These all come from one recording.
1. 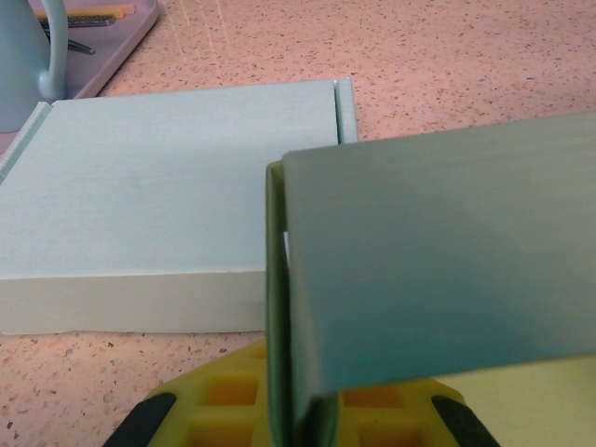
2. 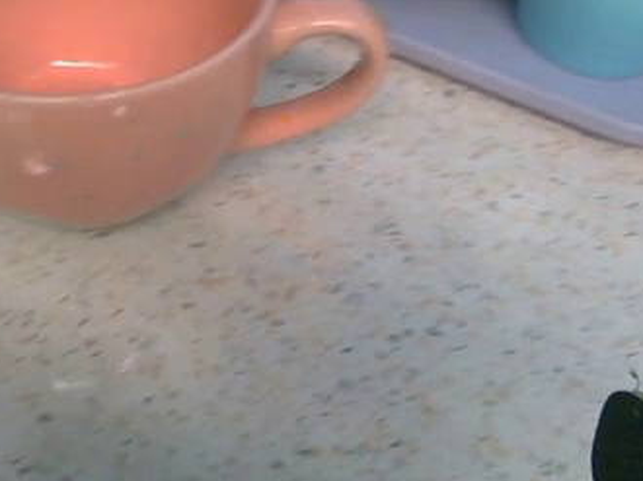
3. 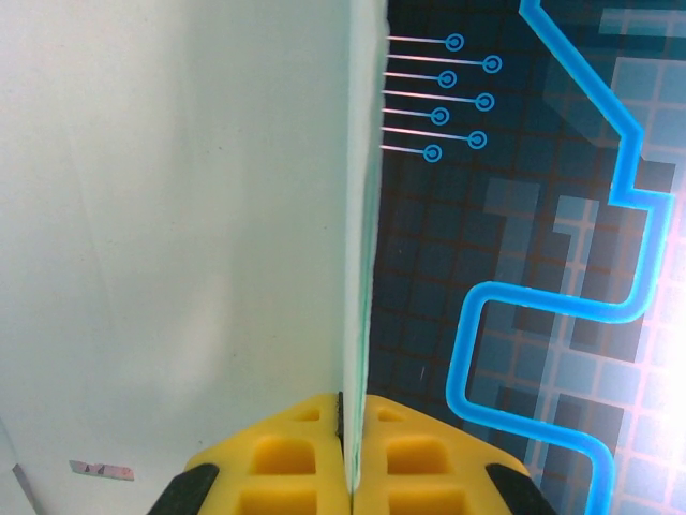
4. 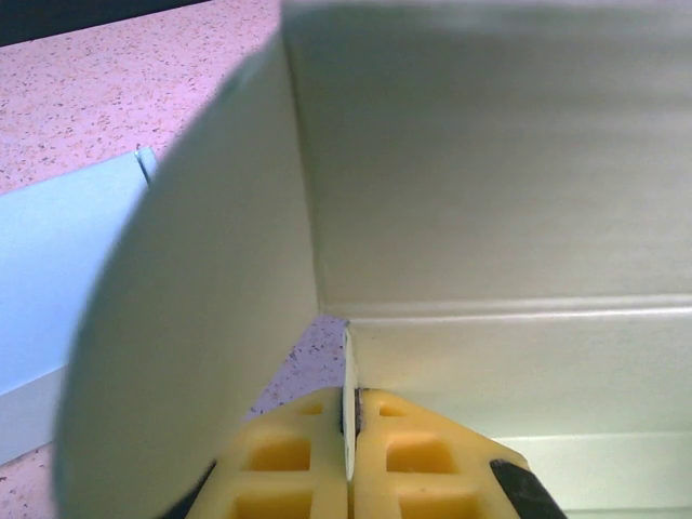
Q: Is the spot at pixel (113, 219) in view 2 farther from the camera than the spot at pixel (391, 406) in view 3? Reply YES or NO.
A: YES
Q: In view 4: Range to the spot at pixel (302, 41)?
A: 47mm
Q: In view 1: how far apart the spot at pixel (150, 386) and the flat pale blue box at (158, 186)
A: 76mm
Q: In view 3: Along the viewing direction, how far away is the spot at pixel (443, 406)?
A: 396mm
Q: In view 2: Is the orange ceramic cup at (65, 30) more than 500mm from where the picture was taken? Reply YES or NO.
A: NO
